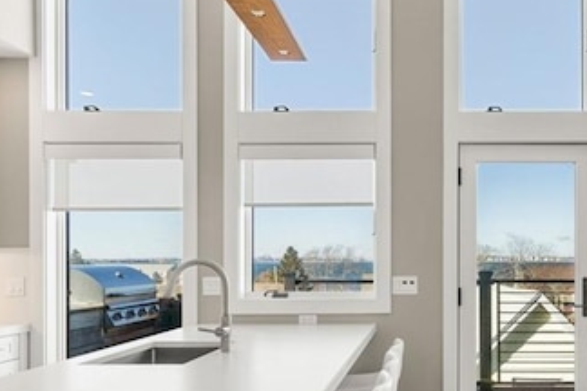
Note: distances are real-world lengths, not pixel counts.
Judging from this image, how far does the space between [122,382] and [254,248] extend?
2377mm

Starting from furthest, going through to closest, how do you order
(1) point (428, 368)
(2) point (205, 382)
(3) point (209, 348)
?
(1) point (428, 368) > (3) point (209, 348) > (2) point (205, 382)

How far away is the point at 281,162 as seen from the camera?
14.7 feet

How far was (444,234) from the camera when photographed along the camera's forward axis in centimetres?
423

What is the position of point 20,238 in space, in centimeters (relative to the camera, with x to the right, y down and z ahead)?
(-167, 28, 466)

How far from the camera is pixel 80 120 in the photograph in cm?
466

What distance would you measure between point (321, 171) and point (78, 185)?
5.02 ft

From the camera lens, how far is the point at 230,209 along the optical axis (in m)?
4.44

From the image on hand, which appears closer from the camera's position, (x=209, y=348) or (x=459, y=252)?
(x=209, y=348)

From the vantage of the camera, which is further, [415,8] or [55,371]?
[415,8]

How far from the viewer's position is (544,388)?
162 inches

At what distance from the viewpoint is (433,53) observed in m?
4.34

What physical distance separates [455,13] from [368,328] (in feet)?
6.67

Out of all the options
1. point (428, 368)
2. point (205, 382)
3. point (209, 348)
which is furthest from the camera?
point (428, 368)

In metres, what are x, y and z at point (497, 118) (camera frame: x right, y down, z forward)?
(1.26, -0.48, 4.24)

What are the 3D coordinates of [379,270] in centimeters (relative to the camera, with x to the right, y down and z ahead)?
(53, 47, 428)

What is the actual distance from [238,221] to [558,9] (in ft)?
7.95

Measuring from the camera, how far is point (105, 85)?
15.6 ft

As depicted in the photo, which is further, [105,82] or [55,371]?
[105,82]

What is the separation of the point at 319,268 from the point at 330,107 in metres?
1.02

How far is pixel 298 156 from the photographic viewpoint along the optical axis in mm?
4429

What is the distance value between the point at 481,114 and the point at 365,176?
81cm

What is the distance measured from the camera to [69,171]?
15.4ft
